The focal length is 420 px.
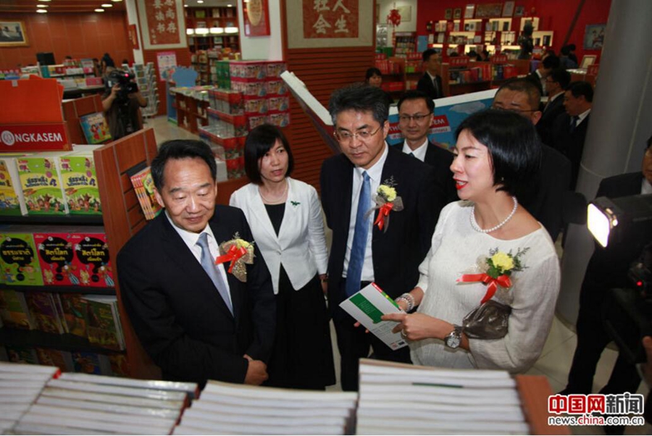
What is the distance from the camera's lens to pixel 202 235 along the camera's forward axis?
180 centimetres

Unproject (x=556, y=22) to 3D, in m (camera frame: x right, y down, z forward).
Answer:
(8.03, -6.82, 14.53)

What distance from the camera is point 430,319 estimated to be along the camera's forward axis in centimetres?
165

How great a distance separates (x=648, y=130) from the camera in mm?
2805

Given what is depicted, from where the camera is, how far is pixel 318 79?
6.07 meters

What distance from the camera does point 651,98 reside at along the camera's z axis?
2.76 metres

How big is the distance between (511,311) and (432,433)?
1010 millimetres

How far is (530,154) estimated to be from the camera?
1.54 metres

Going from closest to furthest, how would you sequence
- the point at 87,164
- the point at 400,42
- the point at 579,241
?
the point at 87,164 < the point at 579,241 < the point at 400,42

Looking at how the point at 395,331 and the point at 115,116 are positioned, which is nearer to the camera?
the point at 395,331

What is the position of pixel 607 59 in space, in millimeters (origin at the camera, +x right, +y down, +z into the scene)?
(2029, -1141, 3010)

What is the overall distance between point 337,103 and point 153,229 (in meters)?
1.09

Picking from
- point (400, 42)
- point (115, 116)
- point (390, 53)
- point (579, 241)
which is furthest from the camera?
point (400, 42)

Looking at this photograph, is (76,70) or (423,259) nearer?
(423,259)

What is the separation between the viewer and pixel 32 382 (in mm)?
880

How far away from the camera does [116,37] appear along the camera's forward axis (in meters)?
20.5

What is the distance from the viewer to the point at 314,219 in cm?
273

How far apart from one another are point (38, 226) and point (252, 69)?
11.9 feet

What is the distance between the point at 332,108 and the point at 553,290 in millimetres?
1358

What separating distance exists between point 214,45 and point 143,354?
1795 cm

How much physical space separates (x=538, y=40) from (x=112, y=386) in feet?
57.5

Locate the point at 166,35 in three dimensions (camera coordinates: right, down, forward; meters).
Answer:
(-5.05, -5.78, 13.25)

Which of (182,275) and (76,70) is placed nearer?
(182,275)
